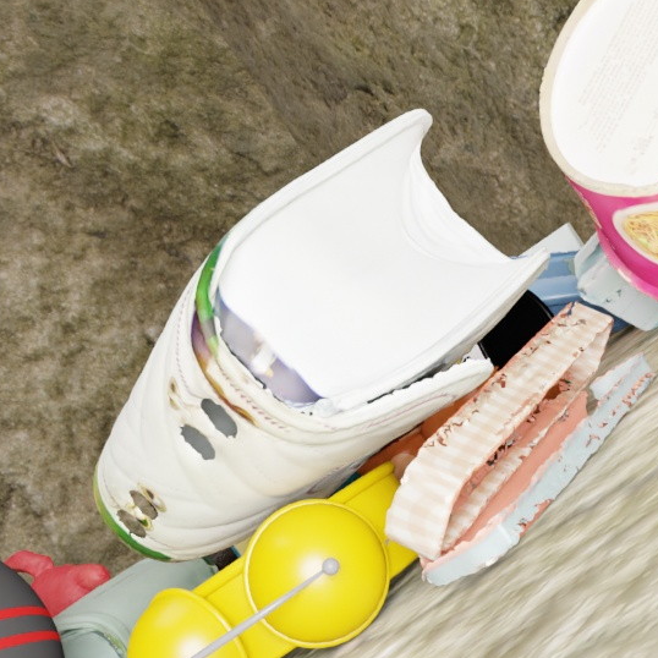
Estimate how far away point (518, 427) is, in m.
0.412
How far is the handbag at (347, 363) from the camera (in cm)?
45.1
